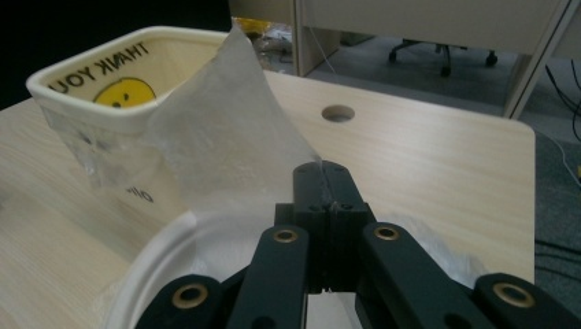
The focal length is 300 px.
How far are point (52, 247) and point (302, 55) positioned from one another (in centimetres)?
177.5

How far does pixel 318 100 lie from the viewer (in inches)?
18.95

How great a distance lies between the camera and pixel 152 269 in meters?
0.27

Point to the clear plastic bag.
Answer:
(226, 130)

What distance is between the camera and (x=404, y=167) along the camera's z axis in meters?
0.36

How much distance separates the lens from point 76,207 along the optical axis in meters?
0.35

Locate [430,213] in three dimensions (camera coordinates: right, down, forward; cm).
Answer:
(14.6, 5.1, 30.8)

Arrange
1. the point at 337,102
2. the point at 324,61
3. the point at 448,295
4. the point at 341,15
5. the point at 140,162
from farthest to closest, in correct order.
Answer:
the point at 324,61 > the point at 341,15 > the point at 337,102 > the point at 140,162 > the point at 448,295

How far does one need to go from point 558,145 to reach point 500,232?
162.3cm

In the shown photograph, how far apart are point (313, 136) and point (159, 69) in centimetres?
21.3

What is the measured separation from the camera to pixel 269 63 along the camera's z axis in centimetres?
215.5

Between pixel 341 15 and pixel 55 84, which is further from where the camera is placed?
pixel 341 15

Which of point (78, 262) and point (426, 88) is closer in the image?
point (78, 262)

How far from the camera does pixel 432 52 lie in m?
2.12

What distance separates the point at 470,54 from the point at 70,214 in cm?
245.0

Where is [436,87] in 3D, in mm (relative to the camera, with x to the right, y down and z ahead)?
(874, -461, 1769)

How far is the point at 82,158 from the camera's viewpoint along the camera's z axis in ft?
0.86

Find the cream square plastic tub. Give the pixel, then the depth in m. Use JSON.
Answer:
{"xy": [129, 82], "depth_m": 0.342}

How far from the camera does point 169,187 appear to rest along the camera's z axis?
0.26 m
